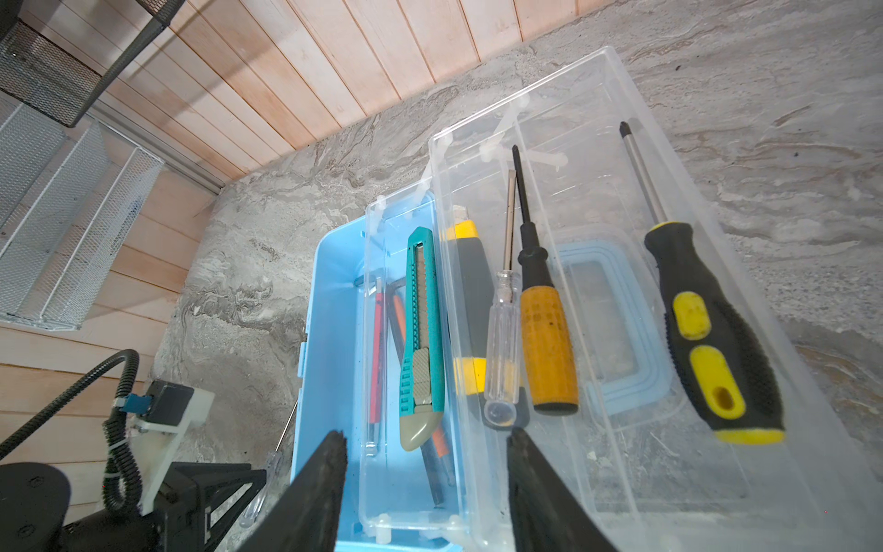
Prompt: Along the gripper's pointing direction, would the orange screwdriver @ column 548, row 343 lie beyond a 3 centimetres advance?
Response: Yep.

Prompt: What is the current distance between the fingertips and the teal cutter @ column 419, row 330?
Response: 14.0 centimetres.

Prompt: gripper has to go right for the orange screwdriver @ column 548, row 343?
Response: Yep.

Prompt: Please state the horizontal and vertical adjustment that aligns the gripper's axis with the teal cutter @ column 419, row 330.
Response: Right 0.2 centimetres; down 5.5 centimetres.

